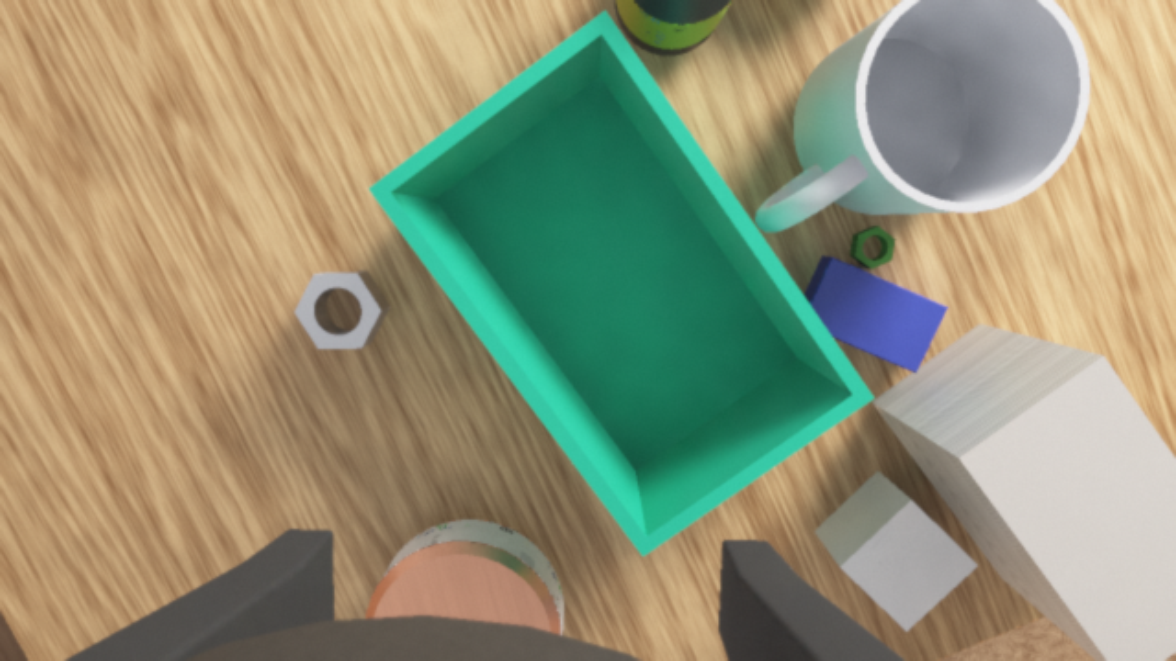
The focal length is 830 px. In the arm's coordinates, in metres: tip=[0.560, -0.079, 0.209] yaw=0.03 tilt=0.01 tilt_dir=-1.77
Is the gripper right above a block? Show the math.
Block: at (873, 313)
Where the gripper would land: (566, 369)
Error right in the picture ~ 0.130 m
Error up in the picture ~ 0.030 m
Picture right, in the arm's axes = (cos(yaw), sin(yaw)) = (cos(0.03), sin(0.03)) = (1.000, 0.030)
Picture up, in the arm's axes = (-sin(yaw), cos(yaw)) = (-0.030, 1.000)
Move = error right * picture right + error up * picture up = 0.130 * (1.000, 0.030) + 0.030 * (-0.030, 1.000) = (0.129, 0.034) m
Goal = tip + move = (0.560, -0.079) + (0.129, 0.034) = (0.689, -0.045) m
Length of the move = sqrt(0.129**2 + 0.034**2) = 0.133 m
Lined up (within 0.02 m)? 0.133 >= 0.02, so no
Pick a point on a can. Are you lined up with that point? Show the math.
Can: at (471, 577)
Where the gripper would land: (566, 369)
Error right in the picture ~ -0.038 m
Error up in the picture ~ -0.084 m
Picture right, in the arm's axes = (cos(yaw), sin(yaw)) = (cos(0.03), sin(0.03)) = (1.000, 0.030)
Picture up, in the arm's axes = (-sin(yaw), cos(yaw)) = (-0.030, 1.000)
Move = error right * picture right + error up * picture up = -0.038 * (1.000, 0.030) + (-0.084) * (-0.030, 1.000) = (-0.035, -0.085) m
Goal = tip + move = (0.560, -0.079) + (-0.035, -0.085) = (0.525, -0.164) m
Length of the move = sqrt((-0.035)**2 + (-0.085)**2) = 0.092 m
Lined up (within 0.02 m)? 0.092 >= 0.02, so no
